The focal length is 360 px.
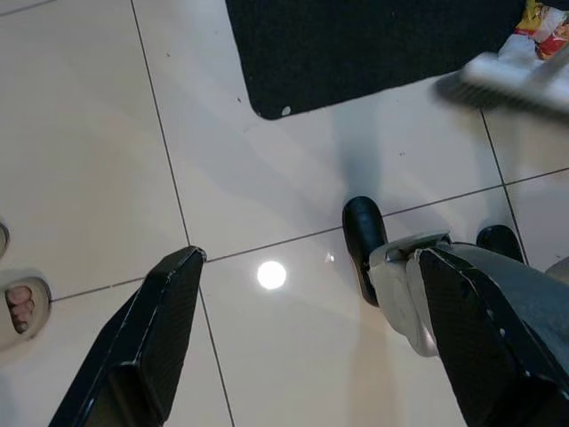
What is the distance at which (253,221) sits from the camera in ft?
2.14

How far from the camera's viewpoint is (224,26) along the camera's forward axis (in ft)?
2.20

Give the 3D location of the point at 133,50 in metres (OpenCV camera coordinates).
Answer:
(-0.290, -0.310, 0.687)

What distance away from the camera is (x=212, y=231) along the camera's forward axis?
65.5 cm

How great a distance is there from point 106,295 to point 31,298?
0.12m

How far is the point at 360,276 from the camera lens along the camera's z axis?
0.64m

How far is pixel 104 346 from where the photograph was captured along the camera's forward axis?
0.229 ft

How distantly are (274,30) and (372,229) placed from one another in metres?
0.40

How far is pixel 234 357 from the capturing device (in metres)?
0.64

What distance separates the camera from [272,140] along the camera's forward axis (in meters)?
0.66

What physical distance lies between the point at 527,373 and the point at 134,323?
7.4 centimetres

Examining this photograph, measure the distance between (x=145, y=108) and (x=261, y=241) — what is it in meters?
0.33

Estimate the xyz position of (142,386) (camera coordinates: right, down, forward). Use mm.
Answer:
(-28, 34, 69)

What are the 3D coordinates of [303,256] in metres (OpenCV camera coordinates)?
(0.032, 0.079, 0.649)

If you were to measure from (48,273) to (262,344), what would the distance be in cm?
41.3

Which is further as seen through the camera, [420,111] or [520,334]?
[420,111]

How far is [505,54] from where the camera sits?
24.42 inches

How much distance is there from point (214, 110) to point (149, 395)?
0.65 metres

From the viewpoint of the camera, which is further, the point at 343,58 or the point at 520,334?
the point at 343,58

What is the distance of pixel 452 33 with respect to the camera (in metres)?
0.63
